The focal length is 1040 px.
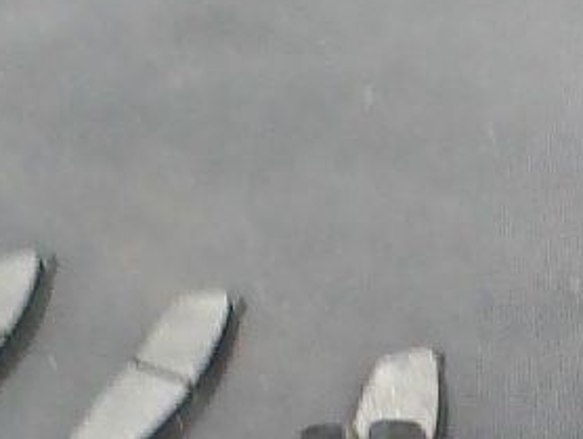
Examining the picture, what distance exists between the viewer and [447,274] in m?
0.473

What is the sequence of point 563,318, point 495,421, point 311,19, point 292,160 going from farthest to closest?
point 311,19
point 292,160
point 563,318
point 495,421

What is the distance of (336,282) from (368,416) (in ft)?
0.290

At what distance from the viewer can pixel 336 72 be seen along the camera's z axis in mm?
608

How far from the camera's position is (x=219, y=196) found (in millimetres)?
547

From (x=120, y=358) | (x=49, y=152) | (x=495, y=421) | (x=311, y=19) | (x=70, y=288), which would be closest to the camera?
(x=495, y=421)

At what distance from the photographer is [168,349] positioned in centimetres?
45.9

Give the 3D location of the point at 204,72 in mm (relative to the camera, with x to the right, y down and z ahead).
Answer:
(-51, -88, 635)

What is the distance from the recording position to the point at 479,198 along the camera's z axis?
506 mm

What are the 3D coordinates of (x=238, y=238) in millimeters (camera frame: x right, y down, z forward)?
(-26, 9, 520)

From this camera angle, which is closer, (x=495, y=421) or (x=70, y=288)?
(x=495, y=421)

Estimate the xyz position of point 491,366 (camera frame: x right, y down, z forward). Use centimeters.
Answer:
(8.4, 6.1, 43.1)

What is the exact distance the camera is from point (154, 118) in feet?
2.003

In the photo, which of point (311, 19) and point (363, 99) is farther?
point (311, 19)

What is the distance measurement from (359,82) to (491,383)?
0.747 ft

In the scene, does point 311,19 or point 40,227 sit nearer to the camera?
point 40,227

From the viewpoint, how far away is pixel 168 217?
542 millimetres

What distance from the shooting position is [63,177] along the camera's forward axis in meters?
0.586

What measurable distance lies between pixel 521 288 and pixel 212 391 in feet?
0.468

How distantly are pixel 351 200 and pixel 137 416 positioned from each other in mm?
157

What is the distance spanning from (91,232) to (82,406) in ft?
0.370

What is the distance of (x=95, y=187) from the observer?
0.574m

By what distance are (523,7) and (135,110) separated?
0.238 metres
